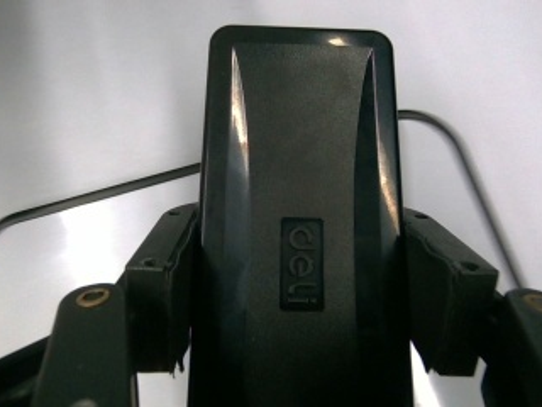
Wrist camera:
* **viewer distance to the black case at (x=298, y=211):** 0.08 metres
